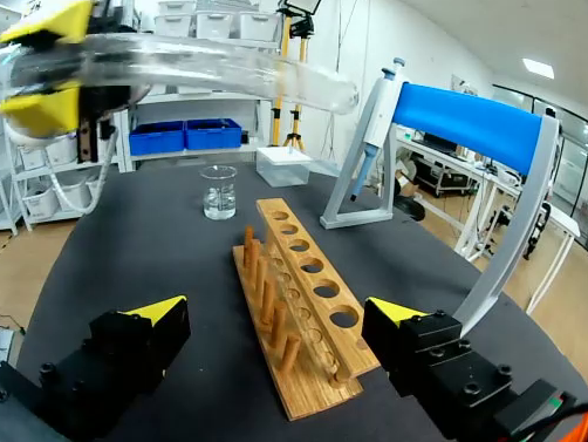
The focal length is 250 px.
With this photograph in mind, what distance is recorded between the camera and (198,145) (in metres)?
1.632

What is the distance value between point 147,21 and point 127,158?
127.2cm

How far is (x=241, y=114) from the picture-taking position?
2.179 metres

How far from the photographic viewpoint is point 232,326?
0.789 ft

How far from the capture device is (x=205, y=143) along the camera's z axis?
164.4 centimetres

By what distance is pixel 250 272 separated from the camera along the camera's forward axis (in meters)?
0.279

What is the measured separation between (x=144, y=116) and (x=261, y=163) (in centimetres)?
188.9

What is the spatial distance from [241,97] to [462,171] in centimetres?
170.0

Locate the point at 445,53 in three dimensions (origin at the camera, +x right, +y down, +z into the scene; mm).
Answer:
(2512, -2644, 2728)

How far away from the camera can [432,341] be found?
0.213 feet

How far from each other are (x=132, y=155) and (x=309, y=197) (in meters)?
1.563

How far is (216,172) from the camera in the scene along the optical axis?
42.0 cm

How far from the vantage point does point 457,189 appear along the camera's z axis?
3.007m

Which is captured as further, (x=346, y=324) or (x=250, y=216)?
(x=250, y=216)

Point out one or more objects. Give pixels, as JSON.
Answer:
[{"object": "rack", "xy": [301, 293]}, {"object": "small glass beaker", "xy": [217, 192]}, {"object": "tube", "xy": [214, 63]}]

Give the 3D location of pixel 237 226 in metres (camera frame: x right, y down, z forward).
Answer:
(-0.097, 0.010, 0.414)

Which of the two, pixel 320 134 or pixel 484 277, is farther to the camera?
pixel 320 134

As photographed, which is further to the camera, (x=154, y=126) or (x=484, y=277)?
(x=154, y=126)
